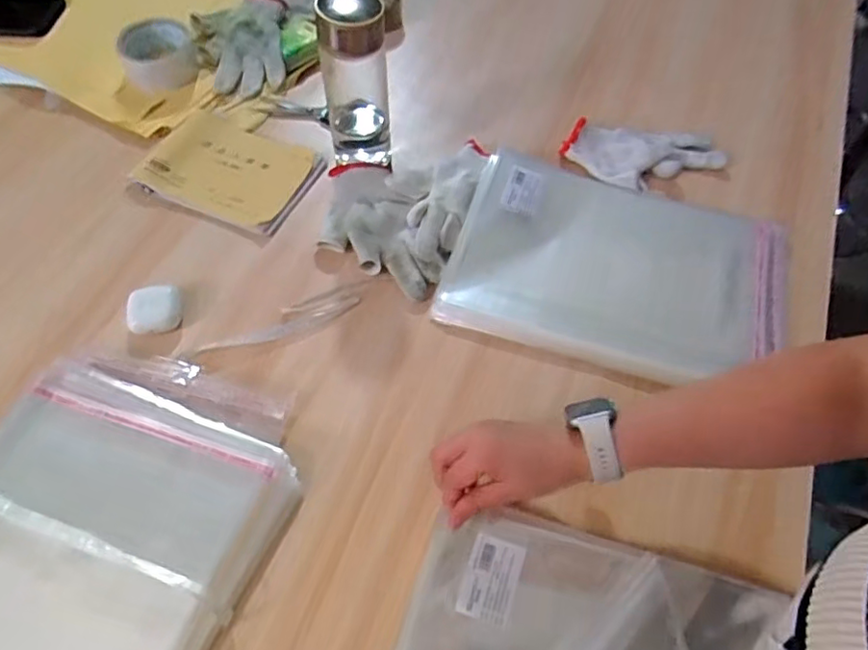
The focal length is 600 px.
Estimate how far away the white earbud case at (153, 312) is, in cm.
58.0
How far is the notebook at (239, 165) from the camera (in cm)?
69.0
